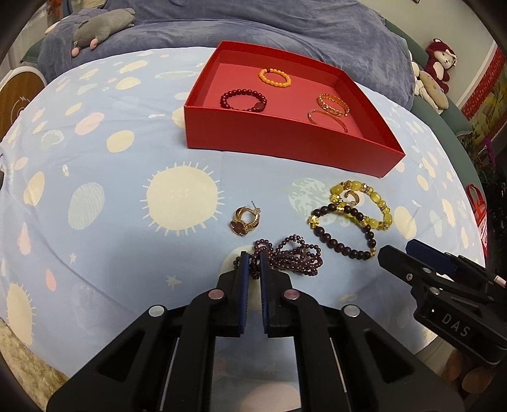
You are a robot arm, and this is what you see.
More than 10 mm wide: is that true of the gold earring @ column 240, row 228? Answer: Yes.
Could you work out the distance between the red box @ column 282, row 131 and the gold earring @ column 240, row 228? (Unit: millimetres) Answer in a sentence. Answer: A string stretched from the red box @ column 282, row 131 to the gold earring @ column 240, row 228 would measure 90 mm.
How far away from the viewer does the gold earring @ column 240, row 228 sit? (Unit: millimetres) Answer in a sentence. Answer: From the viewpoint of this photo, the gold earring @ column 240, row 228 is 145 mm away.
